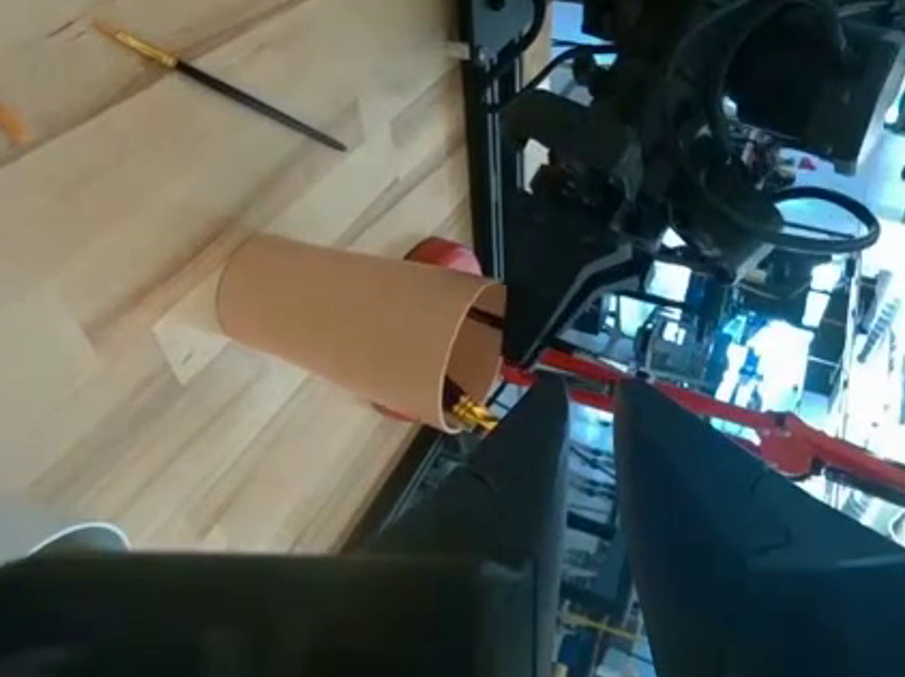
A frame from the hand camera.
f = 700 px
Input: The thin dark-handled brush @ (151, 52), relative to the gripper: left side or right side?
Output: The answer is left.
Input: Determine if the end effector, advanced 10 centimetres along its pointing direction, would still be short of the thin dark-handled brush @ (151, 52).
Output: yes
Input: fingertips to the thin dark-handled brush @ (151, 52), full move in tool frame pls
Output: Move 16.1 centimetres to the left, 5.7 centimetres up and 19.2 centimetres forward.
